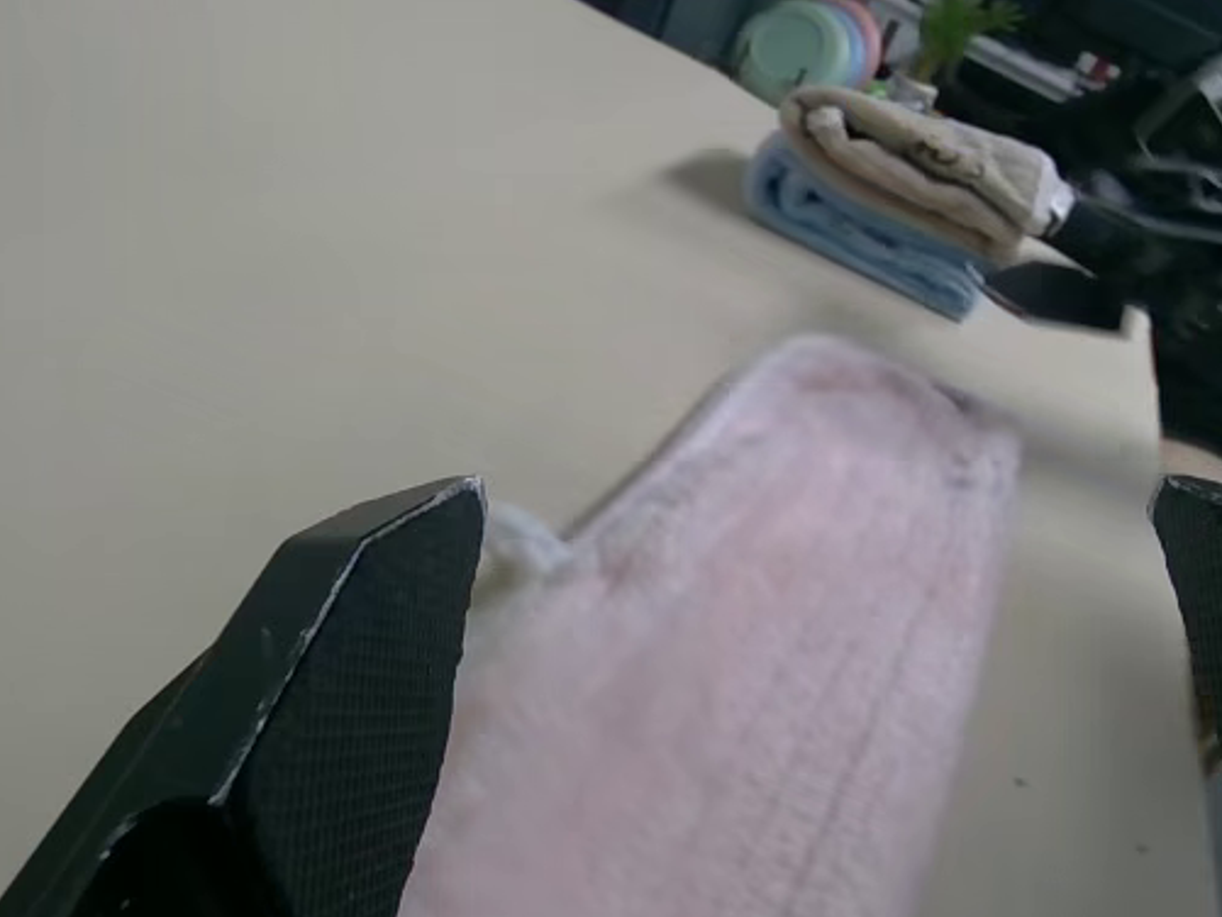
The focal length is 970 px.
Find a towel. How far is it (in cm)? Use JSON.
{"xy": [803, 208], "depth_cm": 55.3}
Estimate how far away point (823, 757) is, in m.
0.233
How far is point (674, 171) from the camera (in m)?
0.573
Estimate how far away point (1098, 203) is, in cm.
42.1
